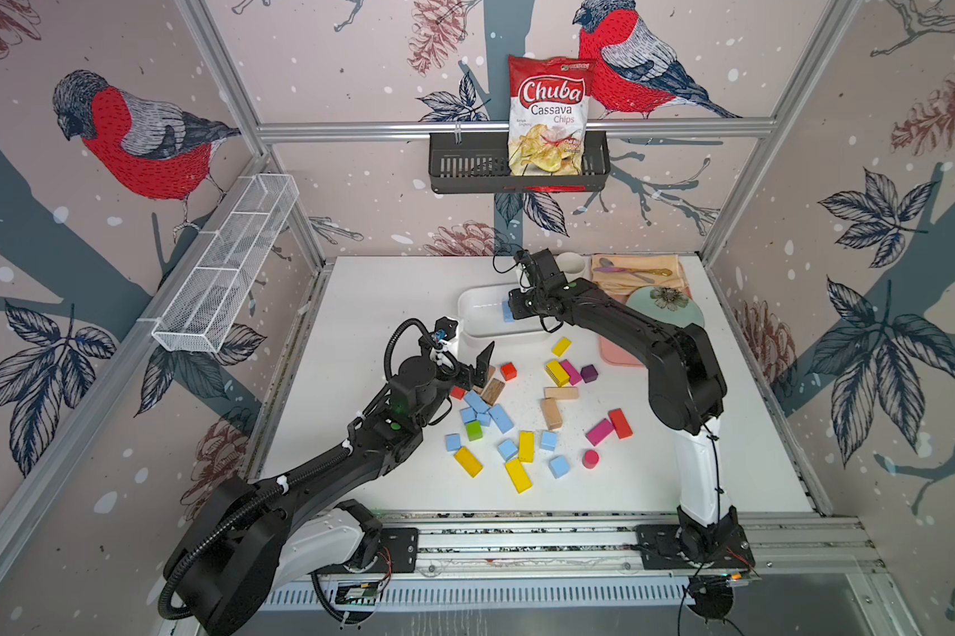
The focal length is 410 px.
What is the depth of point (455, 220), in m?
1.17
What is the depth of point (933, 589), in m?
0.65
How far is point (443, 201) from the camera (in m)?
1.12
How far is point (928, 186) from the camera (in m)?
0.63
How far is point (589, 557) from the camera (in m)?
0.74
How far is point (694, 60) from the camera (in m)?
0.86
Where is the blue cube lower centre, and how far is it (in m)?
(506, 448), 0.855 m
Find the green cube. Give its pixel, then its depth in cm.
(473, 429), 88.4 cm
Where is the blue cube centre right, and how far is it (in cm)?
(549, 439), 88.3 cm
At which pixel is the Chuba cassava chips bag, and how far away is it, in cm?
(548, 97), 83.8 cm
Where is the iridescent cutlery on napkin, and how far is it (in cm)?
(607, 265), 119.3 cm
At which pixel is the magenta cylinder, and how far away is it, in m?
(590, 457), 0.835 m
